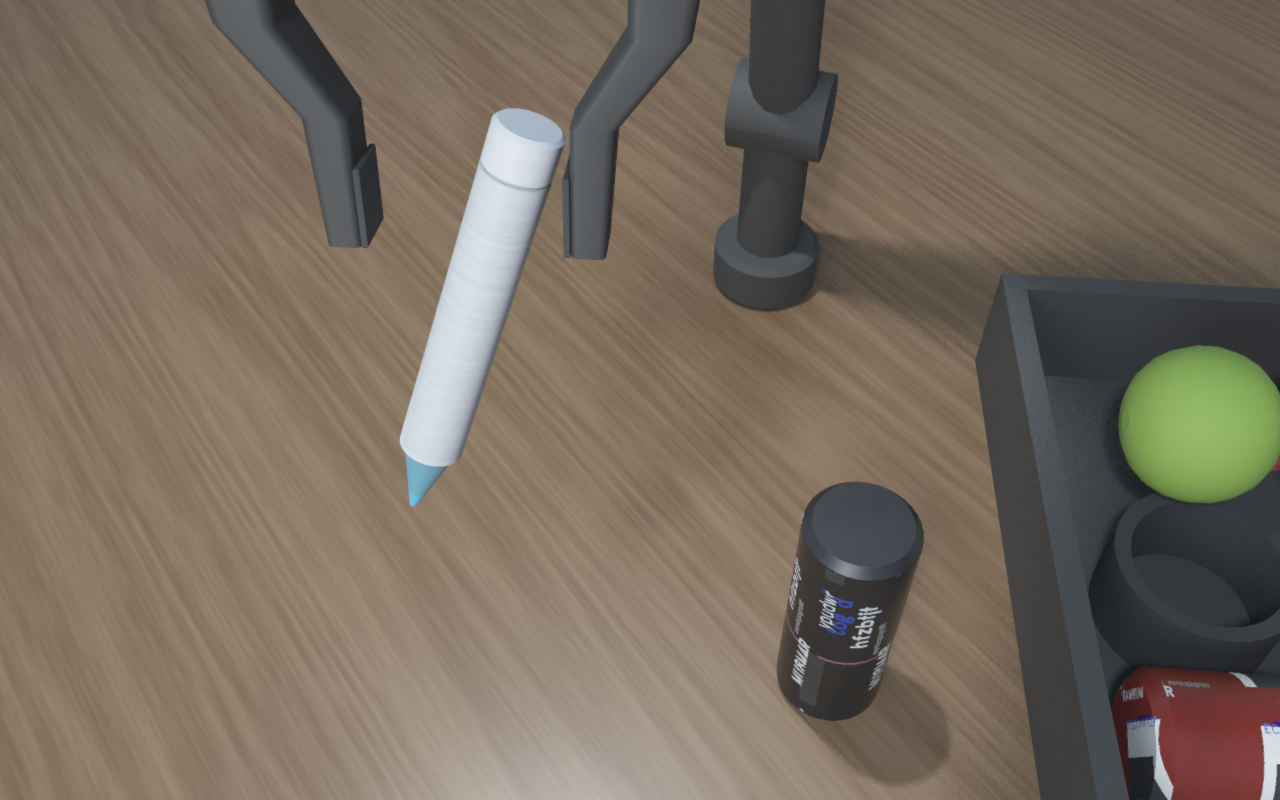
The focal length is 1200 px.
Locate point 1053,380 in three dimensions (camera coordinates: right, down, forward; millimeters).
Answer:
(261, -12, 757)

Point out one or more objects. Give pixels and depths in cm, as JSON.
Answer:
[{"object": "can", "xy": [846, 597], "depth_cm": 51.8}, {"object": "marker", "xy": [479, 290], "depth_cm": 27.1}]

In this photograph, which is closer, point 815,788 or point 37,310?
point 815,788

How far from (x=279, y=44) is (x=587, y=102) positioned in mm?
63

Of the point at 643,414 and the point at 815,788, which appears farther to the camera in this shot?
the point at 643,414

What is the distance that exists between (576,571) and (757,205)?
261 millimetres

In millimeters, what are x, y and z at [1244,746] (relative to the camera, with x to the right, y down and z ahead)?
(262, 150, 519)

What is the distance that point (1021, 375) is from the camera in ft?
2.169

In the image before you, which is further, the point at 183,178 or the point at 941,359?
the point at 183,178

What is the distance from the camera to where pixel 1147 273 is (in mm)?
829

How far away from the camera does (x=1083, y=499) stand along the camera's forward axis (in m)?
0.694

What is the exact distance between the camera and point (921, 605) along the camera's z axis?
649 millimetres

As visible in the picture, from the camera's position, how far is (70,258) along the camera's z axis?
2.739 ft

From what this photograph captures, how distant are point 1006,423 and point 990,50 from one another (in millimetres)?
464

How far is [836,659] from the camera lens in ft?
1.822

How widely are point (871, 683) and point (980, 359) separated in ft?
0.858

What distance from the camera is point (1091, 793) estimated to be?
1.662ft

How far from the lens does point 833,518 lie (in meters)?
0.522
